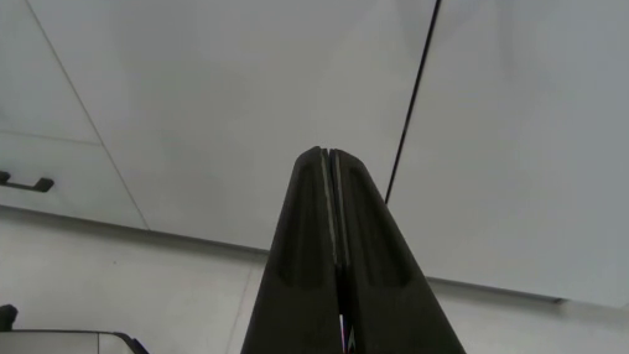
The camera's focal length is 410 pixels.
Compared to pixel (519,14), how much farther from the lens is pixel (618,319)?
A: 58.5 cm B: 135.2 cm C: 88.9 cm D: 38.4 cm
D

Compared to pixel (265,62), how much farther from the lens is pixel (567,245)?
A: 14.8 cm B: 9.7 cm C: 22.4 cm D: 6.4 cm
A

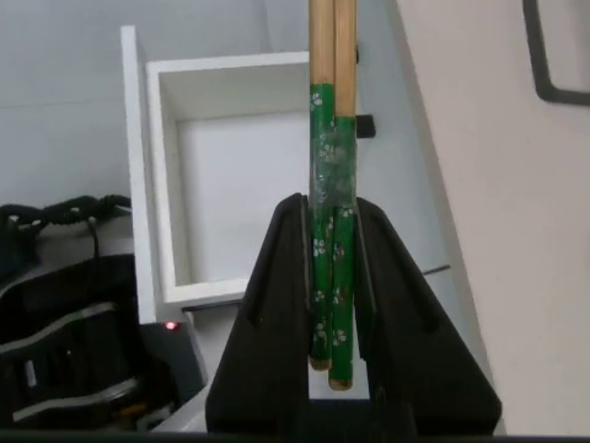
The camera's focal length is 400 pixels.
Compared to pixel (39,247), how much farther from the lens is pixel (92,19)?
A: 43.5 cm B: 22.8 cm
A

Compared to pixel (505,122), how much farther from the lens is pixel (118,147)?
A: 159.9 cm B: 85.3 cm
B

